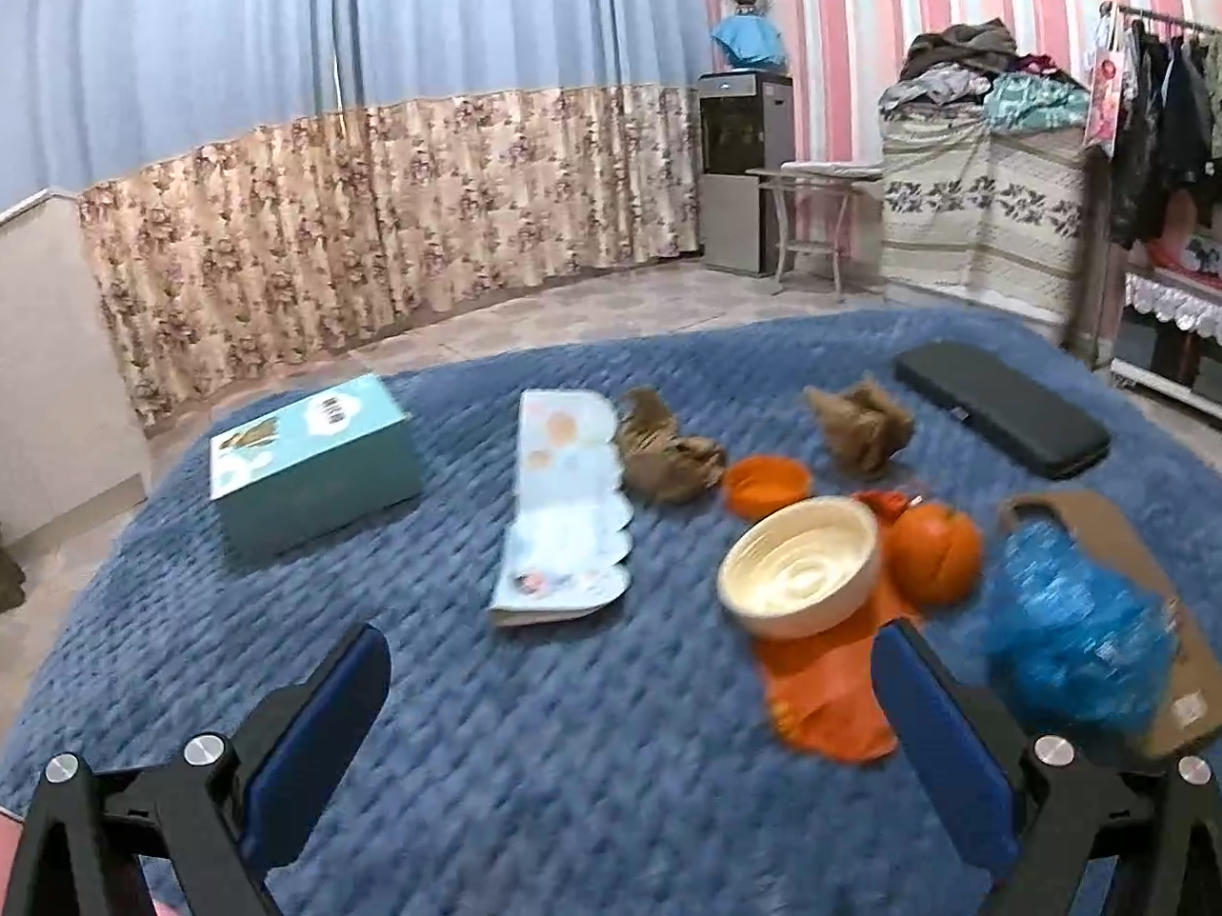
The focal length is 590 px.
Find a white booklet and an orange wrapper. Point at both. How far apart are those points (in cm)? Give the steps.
White booklet: at (570, 513), depth ≈ 27.3 cm
Orange wrapper: at (827, 704), depth ≈ 16.6 cm
Offset in the image plane ≈ 10.3 cm
Depth offset = 27.3 − 16.6 = 10.7 cm
Total distance = √(offset in the image plane² + depth offset²) = √(10.3² + 10.7²) = 14.9 cm
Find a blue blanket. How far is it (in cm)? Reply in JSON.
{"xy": [588, 810], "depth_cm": 14.7}
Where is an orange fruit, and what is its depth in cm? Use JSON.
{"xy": [936, 547], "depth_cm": 19.9}
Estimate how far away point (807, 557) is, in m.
0.213
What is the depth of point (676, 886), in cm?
12.6
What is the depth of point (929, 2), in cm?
165.9
